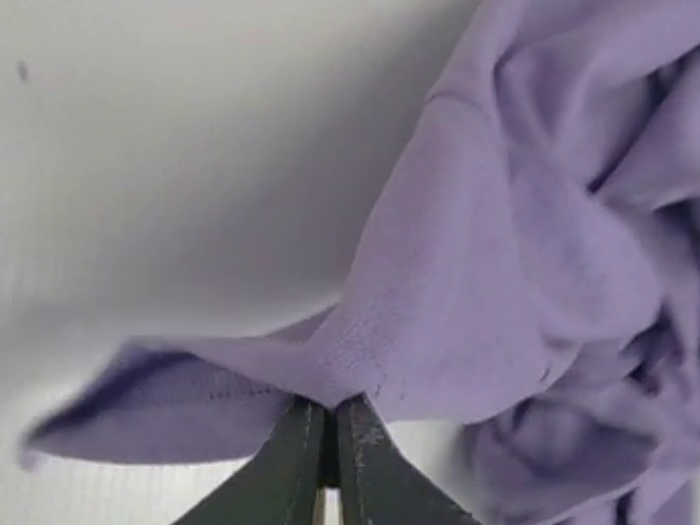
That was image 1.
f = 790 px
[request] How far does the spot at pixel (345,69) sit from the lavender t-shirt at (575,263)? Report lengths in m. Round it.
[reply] 0.12 metres.
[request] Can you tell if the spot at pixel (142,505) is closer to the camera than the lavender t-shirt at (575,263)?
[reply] Yes.
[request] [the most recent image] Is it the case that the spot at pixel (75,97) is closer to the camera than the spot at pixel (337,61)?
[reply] Yes.
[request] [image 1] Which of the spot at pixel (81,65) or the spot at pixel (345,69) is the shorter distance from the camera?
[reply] The spot at pixel (81,65).
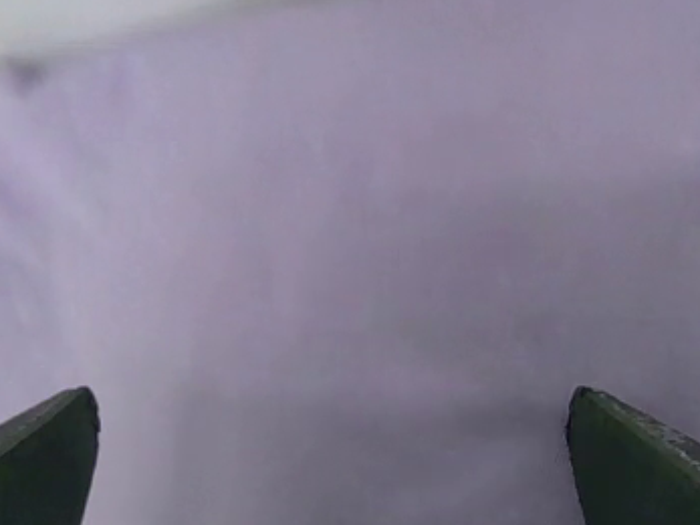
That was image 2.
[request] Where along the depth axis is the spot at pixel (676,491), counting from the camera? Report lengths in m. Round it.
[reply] 0.10 metres.
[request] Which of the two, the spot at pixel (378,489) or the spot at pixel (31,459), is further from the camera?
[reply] The spot at pixel (378,489).
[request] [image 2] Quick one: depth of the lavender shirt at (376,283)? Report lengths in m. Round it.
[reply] 0.18 metres.
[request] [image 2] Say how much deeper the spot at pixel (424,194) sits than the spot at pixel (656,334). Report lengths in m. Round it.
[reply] 0.03 metres.
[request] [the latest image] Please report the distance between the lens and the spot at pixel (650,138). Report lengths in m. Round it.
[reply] 0.16 metres.
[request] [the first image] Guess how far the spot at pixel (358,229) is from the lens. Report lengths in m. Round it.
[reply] 0.31 metres.
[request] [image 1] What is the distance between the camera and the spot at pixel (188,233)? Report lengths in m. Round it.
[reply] 0.28 metres.
